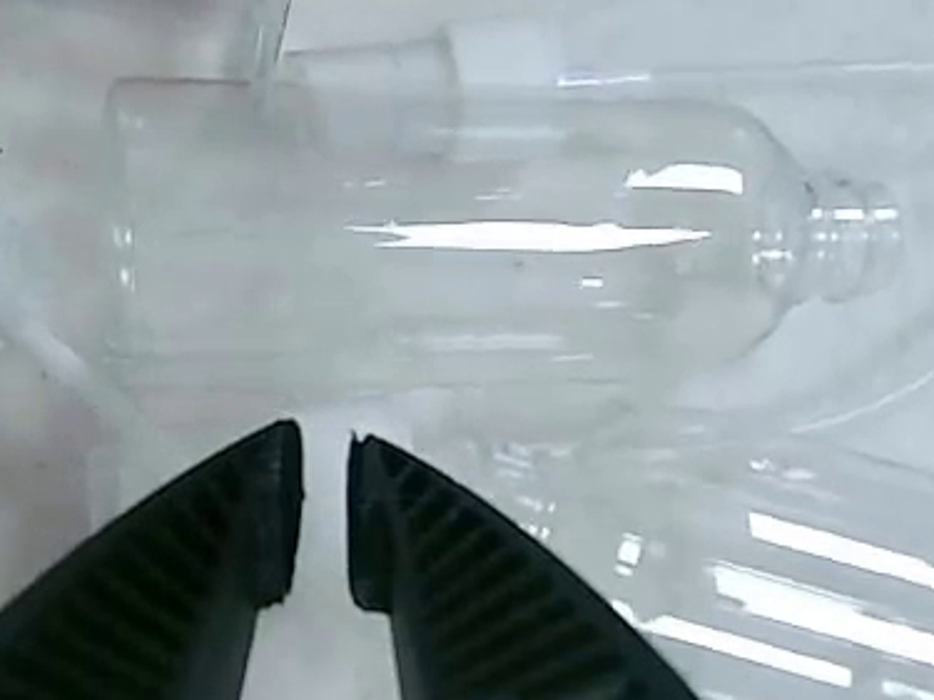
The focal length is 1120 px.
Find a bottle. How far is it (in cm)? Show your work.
Position in the image: (317, 240)
Opposite edges: (112, 232), (896, 253)
Apparent size = sqrt((896 - 112)**2 + (253 - 232)**2) = 784 px
Actual size ~ 13.3 cm
Distance = focal length * actual size / apparent size = 1120 * 13.3 / 784 = 19.0 cm
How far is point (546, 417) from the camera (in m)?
0.177
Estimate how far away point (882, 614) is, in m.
0.172
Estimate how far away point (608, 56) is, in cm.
20.4
